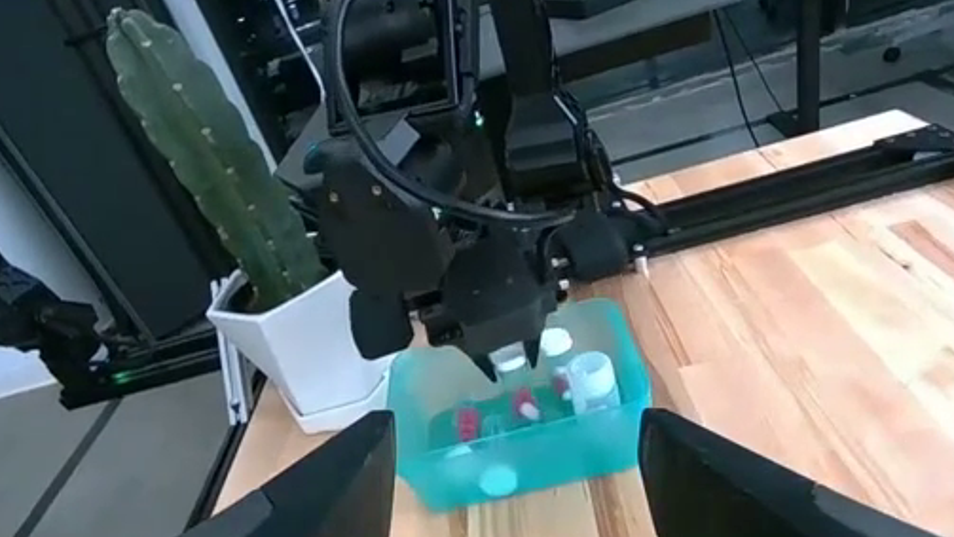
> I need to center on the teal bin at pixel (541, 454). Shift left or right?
Right, no doubt.
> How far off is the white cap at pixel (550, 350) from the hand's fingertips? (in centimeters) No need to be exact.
Looks like 36 centimeters.
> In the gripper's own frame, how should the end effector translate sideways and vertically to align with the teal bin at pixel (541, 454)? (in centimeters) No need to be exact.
The gripper should go 4 centimeters right and 17 centimeters down.
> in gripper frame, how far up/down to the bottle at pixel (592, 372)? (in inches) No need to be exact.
In gripper coordinates, the vertical correction needed to align with the bottle at pixel (592, 372) is 5 inches down.
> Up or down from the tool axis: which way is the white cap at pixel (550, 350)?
The gripper should go down.
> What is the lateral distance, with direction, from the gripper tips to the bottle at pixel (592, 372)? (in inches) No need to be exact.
3 inches right.
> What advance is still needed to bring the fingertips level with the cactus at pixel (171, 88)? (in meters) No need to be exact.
Something like 0.36 meters.
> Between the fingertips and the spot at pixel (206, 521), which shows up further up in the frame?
In the frame, the fingertips appear further up.
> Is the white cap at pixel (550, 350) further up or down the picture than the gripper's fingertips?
In the picture, the white cap at pixel (550, 350) appears further up.
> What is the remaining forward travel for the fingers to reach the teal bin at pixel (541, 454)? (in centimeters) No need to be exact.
The teal bin at pixel (541, 454): 26 centimeters.
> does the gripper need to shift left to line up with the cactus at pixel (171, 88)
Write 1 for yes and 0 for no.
1
